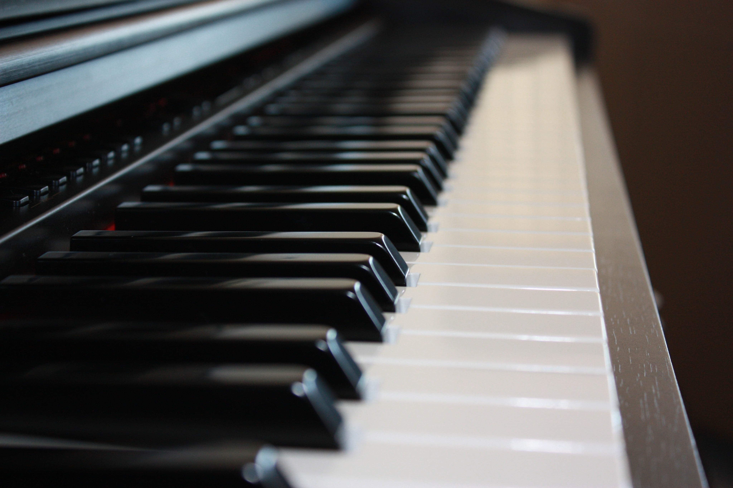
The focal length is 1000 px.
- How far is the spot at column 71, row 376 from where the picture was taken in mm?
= 206
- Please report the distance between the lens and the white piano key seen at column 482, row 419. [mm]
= 201
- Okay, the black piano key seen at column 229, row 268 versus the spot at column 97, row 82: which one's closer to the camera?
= black piano key seen at column 229, row 268
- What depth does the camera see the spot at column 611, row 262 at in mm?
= 309
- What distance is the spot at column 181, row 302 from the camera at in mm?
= 236
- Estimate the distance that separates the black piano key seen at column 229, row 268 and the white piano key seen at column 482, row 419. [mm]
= 81
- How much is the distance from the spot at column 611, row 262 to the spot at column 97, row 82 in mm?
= 168
